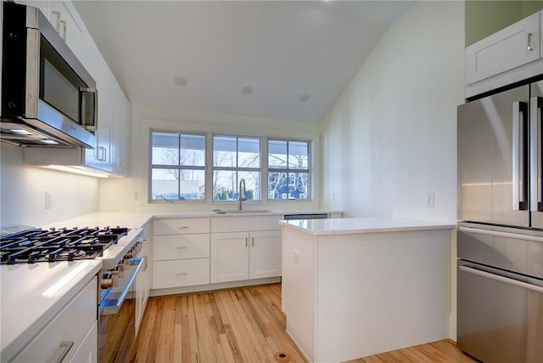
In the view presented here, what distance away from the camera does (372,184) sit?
3072mm

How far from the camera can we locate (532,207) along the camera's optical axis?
1574 mm

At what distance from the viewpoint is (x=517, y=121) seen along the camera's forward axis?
5.35ft

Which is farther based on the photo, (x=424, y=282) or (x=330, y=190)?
(x=330, y=190)

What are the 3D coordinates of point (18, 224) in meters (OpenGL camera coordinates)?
(-1.48, -0.25, -1.58)

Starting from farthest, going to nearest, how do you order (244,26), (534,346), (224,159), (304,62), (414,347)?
(224,159) > (304,62) > (244,26) > (414,347) > (534,346)

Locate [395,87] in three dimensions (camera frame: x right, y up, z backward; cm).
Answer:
(127, 95, -275)

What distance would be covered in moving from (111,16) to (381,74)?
8.88 ft

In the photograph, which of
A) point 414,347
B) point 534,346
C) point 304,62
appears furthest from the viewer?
point 304,62

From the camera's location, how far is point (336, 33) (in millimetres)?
2875

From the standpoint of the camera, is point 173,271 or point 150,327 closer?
point 150,327

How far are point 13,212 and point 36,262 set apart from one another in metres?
0.83

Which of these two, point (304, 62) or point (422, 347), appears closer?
point (422, 347)

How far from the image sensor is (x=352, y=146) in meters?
3.43

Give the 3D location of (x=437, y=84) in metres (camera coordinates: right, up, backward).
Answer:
(1.41, 0.82, -2.30)

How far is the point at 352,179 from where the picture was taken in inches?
135

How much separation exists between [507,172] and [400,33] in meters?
1.76

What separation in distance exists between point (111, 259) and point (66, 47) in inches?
39.2

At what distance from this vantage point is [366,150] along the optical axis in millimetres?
3188

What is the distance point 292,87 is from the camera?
3.48 metres

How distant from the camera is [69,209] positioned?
2.28 meters

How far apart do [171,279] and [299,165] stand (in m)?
2.38

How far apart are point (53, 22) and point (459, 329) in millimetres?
3195
